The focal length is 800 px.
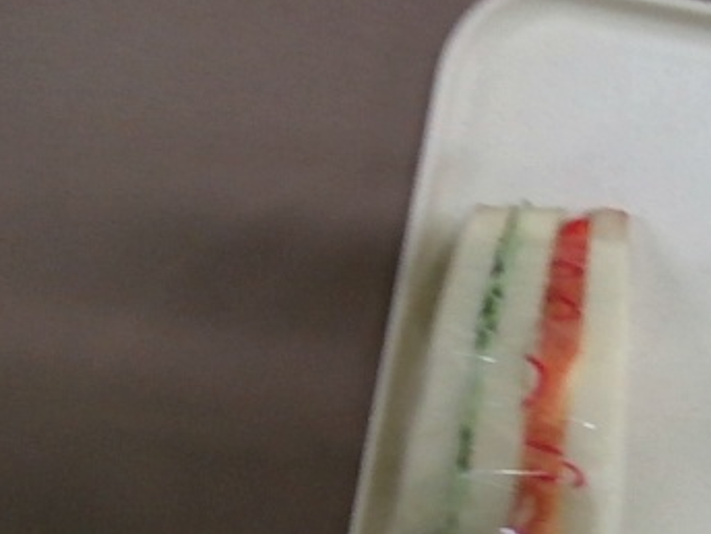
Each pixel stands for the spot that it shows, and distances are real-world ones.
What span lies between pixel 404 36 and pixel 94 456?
177 mm

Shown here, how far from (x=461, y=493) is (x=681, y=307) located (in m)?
0.10

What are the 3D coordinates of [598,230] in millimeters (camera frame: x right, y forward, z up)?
(67, 215, 10)

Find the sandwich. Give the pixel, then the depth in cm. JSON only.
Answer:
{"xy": [507, 485], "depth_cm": 17.7}

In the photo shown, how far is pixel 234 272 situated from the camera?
269mm

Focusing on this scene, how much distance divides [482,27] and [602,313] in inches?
3.60

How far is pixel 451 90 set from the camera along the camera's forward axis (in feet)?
0.78

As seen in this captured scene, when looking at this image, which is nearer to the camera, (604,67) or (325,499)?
(604,67)

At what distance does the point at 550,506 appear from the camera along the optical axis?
175 millimetres

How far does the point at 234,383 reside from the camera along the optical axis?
273mm

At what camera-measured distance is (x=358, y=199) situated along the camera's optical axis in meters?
0.25

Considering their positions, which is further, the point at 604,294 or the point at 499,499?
the point at 604,294

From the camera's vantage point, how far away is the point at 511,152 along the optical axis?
0.24m

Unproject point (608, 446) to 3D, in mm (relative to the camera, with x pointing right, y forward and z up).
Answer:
(62, 188, -44)

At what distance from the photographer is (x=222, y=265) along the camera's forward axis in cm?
27.0

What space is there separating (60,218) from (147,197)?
0.03m

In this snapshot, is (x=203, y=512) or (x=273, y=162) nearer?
(x=273, y=162)

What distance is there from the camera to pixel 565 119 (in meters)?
0.23
